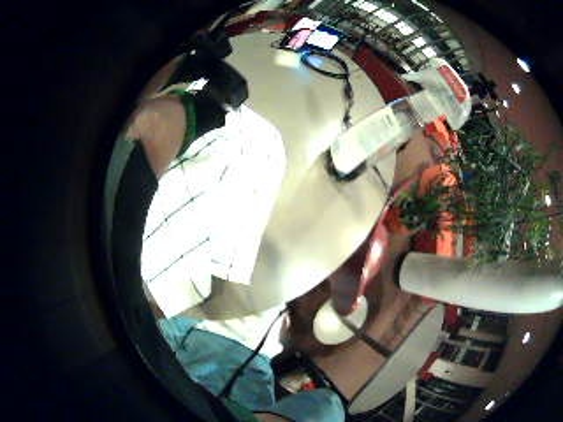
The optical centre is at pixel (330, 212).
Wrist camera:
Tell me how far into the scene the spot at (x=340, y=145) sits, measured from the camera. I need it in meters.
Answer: 0.221 m
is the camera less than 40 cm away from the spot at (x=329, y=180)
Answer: yes
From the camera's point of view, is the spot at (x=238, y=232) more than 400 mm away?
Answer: no
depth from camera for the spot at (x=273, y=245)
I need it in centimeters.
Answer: 21.0 cm
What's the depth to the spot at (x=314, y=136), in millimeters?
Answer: 254 mm
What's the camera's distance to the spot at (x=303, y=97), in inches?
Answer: 9.9 in
